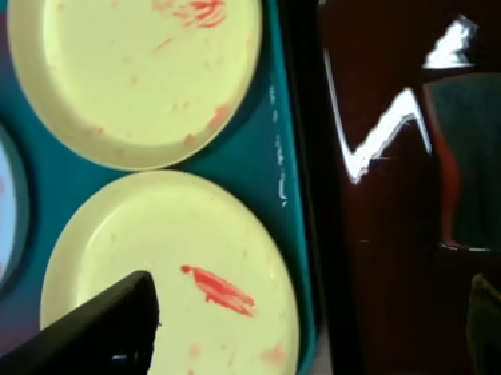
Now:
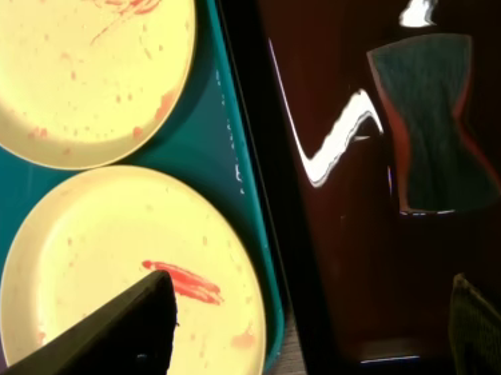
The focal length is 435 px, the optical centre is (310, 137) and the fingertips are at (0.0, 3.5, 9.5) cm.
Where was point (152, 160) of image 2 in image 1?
[202, 169]
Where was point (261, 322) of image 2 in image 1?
[293, 341]
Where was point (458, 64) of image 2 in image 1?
out of view
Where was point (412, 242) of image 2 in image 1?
[451, 276]
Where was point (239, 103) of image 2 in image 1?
[295, 122]
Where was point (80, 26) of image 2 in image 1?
[146, 33]
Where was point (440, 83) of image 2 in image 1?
[496, 122]
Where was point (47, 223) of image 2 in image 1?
[95, 218]
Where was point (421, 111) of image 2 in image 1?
[475, 148]
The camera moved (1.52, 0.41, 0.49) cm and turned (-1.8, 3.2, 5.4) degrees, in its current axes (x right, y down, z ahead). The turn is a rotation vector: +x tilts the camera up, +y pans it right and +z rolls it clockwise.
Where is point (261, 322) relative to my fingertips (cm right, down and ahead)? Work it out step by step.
In image 1: (293, 341)
Lens distortion: small
With the camera's turn undone = (293, 341) rotated by (1.8, -3.2, -5.4) degrees = (287, 327)
Parallax in x = 287 − 261 = 26 px
Pixels from centre = 287 − 310 = -23 px
Depth = (focal length × move right − pixels from centre × move ahead) / parallax = (435 × 1.52 − (-23) × 0.49) / 26 = (661.2 − (-11.27)) / 26 = 672.47 / 26 = 25.9 cm
Right of the camera = (x − centre x) × depth / focal length = (261 − 310) × 25.9 / 435 = -2.9 cm
Down from the camera = (y − centre y) × depth / focal length = (322 − 137) × 25.9 / 435 = 11.0 cm
From the fingertips = (right, down, depth) − fingertips = (-2.9, 11.0, 25.9) − (0.0, 3.5, 9.5) = (-2.9, 7.5, 16.4) cm
Would the fingertips close on that exact spot? no
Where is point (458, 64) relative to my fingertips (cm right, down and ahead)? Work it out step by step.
In image 1: out of view, so can't triangulate
Estimated depth ≈ 21.9 cm
Right of the camera = (x − centre x) × depth / focal length = (458 − 310) × 21.9 / 435 = 7.5 cm
Down from the camera = (y − centre y) × depth / focal length = (64 − 137) × 21.9 / 435 = -3.7 cm
From the fingertips = (right, down, depth) − fingertips = (7.5, -3.7, 21.9) − (0.0, 3.5, 9.5) = (7.5, -7.2, 12.4) cm
Would the fingertips close on that exact spot? no
